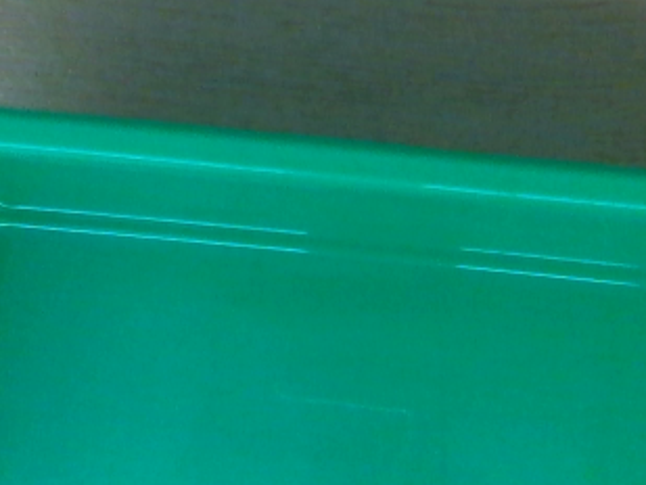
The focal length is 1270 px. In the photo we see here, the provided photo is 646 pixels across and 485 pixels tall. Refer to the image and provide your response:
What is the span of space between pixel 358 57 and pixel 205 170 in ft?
0.46

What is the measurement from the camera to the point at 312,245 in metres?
0.46

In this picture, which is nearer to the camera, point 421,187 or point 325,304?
point 421,187

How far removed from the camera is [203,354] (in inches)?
18.19

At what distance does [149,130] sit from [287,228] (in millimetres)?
127

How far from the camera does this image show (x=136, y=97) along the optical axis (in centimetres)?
46.4

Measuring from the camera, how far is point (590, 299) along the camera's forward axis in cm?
45.9

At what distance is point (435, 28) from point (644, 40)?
0.07 m

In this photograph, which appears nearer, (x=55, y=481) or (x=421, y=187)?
(x=421, y=187)

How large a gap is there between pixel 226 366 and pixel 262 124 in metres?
0.09

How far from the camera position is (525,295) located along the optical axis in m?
0.46

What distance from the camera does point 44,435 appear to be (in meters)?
0.46

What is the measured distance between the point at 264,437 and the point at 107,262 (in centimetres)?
8.5

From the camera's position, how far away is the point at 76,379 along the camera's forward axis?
0.46 metres

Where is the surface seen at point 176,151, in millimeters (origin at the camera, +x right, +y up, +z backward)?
(-39, 24, -338)

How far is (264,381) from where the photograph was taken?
462 mm

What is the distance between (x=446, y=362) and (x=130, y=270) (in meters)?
0.12

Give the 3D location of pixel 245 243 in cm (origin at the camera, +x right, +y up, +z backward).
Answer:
(-2.8, 0.0, -45.9)

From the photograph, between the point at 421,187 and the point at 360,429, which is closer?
the point at 421,187

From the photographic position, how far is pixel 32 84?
0.47 metres

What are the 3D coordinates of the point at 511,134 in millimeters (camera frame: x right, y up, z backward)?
(68, 39, -462)
